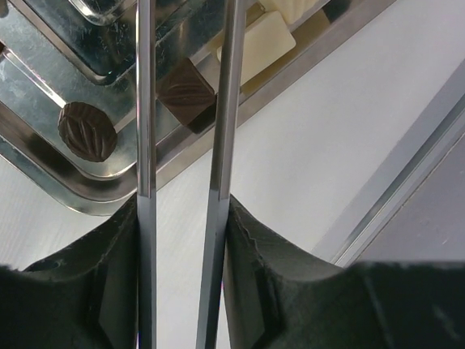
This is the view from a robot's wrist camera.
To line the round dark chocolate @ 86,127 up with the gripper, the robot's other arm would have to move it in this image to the right.
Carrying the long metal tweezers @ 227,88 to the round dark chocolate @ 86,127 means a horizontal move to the left in the frame.
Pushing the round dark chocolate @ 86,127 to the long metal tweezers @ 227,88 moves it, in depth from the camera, closer
